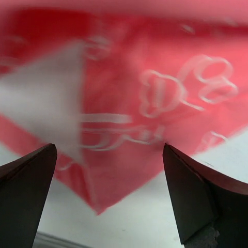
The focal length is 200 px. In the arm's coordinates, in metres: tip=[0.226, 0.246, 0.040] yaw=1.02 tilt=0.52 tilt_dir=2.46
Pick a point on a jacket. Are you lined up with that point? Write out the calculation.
Jacket: at (159, 129)
Spot straight below the gripper: (108, 137)
Error right in the image ≈ 0.044 m
Error up in the image ≈ 0.006 m
Image right, in the arm's axes = (cos(yaw), sin(yaw)) = (cos(1.02), sin(1.02)) = (0.523, 0.852)
Image up, in the arm's axes = (-sin(yaw), cos(yaw)) = (-0.852, 0.523)
Move = error right · image right + error up · image up = 0.044 · (0.523, 0.852) + 0.006 · (-0.852, 0.523) = (0.018, 0.041) m
New position = tip + move = (0.226, 0.246) + (0.018, 0.041) = (0.244, 0.287) m
Distance to move = √(0.018² + 0.041²) = 0.045 m
Lined up (within 0.02 m)? 0.045 ≥ 0.02, so no
